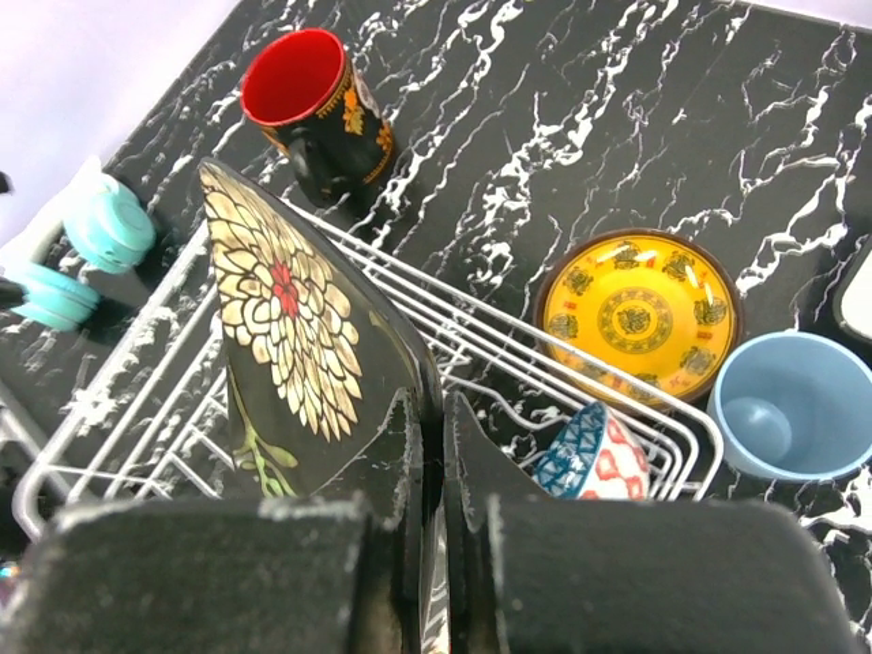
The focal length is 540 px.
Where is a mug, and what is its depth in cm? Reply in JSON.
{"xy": [289, 87], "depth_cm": 51.7}
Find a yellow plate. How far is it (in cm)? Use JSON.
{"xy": [641, 299], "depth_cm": 42.0}
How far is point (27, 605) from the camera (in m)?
0.03
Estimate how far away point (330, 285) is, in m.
0.18
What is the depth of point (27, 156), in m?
0.62
